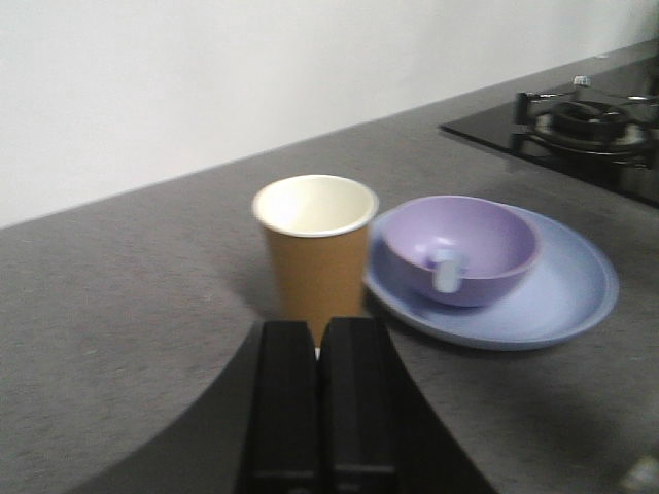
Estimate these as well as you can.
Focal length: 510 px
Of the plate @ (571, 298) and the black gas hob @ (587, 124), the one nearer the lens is the plate.
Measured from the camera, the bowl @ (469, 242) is 51.3 cm away.
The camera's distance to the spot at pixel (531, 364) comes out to 40.0 cm.
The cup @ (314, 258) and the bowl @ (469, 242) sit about 22.5 cm from each other.
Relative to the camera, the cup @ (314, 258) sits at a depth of 34.9 cm.
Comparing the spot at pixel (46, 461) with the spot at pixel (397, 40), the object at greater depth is the spot at pixel (397, 40).
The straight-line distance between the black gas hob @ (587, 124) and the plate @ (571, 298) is 34.3 cm.
